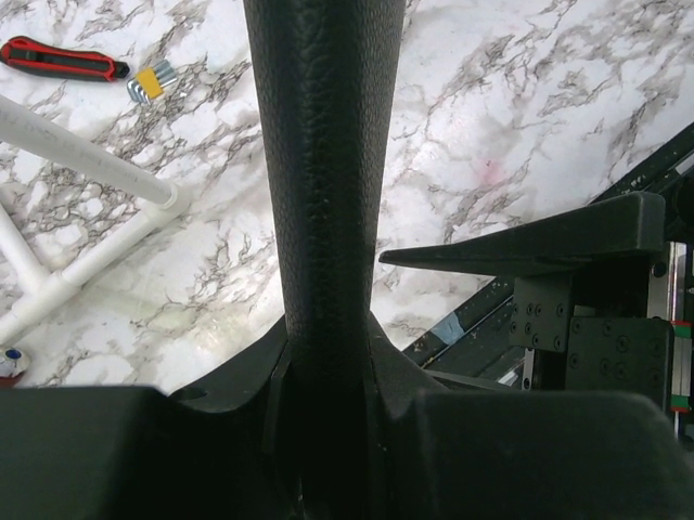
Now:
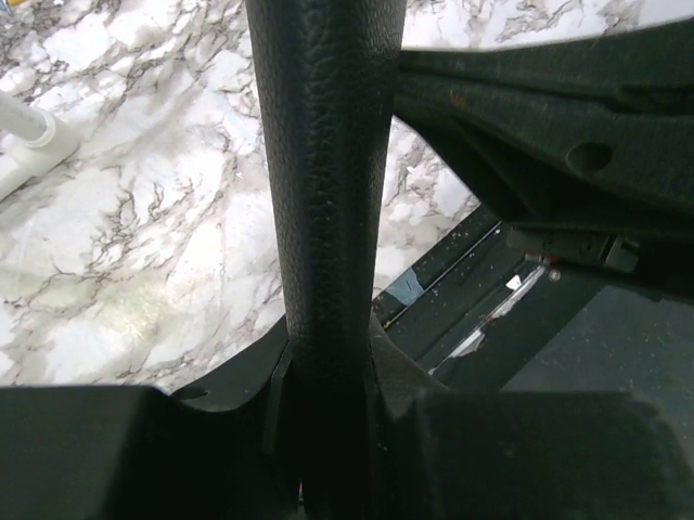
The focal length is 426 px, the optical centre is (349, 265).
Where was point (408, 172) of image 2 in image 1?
[453, 230]
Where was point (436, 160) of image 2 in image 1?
[479, 220]
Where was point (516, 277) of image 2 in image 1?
hidden
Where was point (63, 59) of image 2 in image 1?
[183, 137]
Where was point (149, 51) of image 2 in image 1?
[246, 130]
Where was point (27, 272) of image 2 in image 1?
[147, 300]
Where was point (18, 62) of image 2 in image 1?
[152, 140]
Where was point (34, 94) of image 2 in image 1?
[161, 164]
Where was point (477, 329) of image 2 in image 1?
[511, 371]
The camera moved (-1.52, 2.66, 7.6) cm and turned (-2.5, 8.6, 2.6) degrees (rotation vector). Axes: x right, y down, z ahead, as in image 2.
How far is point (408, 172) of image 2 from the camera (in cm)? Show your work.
Match in image 1: (453, 230)
Lens distortion: small
Corrected for the turn = (453, 230) rotated by (2.5, -8.6, -2.6) degrees = (385, 209)
Parallax in y = 209 − 172 = 37 px
Pixels from centre = 209 − 265 = -56 px
Depth = (focal length × move down − pixels from centre × move ahead) ÷ parallax = (426 × 2.66 − (-56) × 7.6) ÷ 37 = (1133.16 − (-425.6)) ÷ 37 = 1558.76 ÷ 37 = 42.1 cm
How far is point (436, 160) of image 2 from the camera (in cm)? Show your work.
Match in image 1: (479, 220)
Lens distortion: small
Corrected for the turn = (479, 220) rotated by (2.5, -8.6, -2.6) degrees = (410, 199)
Parallax in y = 199 − 160 = 39 px
Pixels from centre = 199 − 265 = -66 px
Depth = (focal length × move down − pixels from centre × move ahead) ÷ parallax = (426 × 2.66 − (-66) × 7.6) ÷ 39 = (1133.16 − (-501.6)) ÷ 39 = 1634.76 ÷ 39 = 41.9 cm
